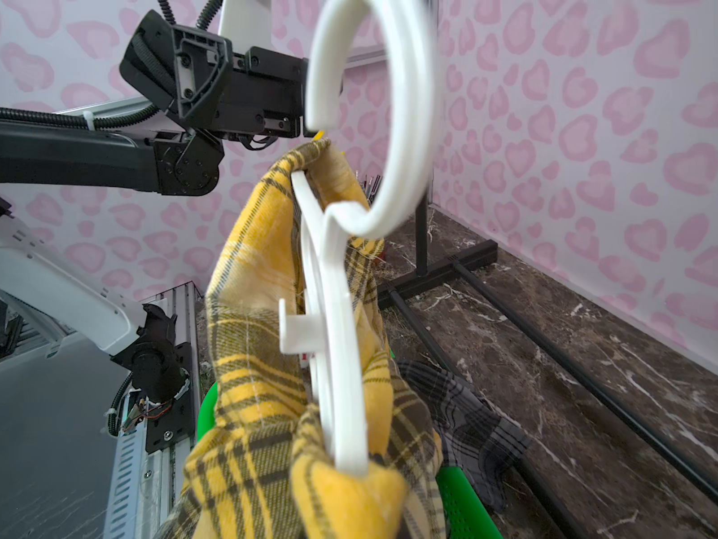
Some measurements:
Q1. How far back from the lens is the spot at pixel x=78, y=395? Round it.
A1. ~55 cm

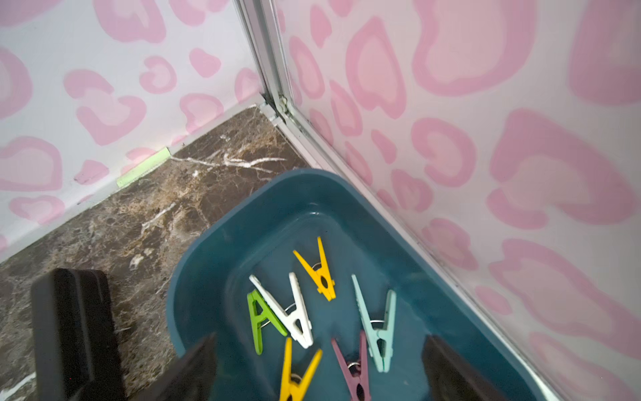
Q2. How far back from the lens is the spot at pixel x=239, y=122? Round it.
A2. ~32 cm

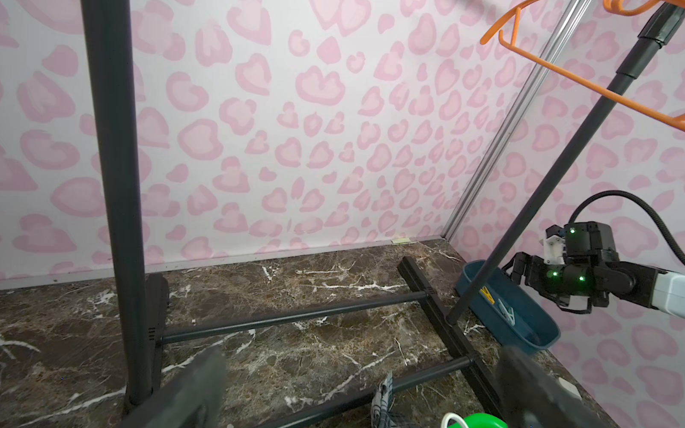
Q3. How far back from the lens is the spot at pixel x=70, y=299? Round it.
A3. ~49 cm

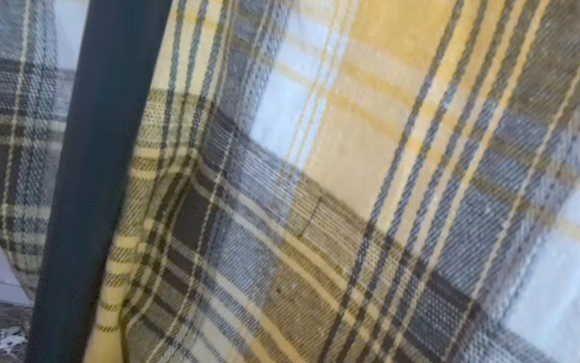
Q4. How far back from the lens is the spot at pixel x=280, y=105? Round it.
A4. ~18 cm

